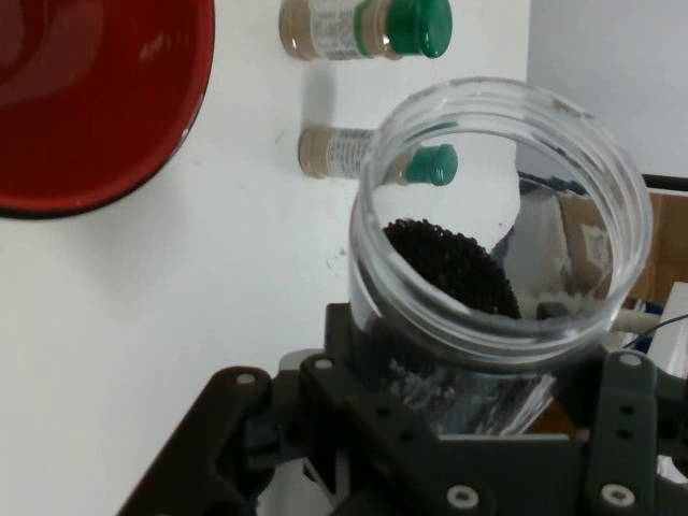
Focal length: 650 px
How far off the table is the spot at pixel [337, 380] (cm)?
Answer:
20.3 cm
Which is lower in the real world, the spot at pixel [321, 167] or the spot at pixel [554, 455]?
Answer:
The spot at pixel [321, 167]
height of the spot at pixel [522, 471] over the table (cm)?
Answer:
24.5 cm
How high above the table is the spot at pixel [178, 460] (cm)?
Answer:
19.6 cm
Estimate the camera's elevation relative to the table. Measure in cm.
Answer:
27.3 cm
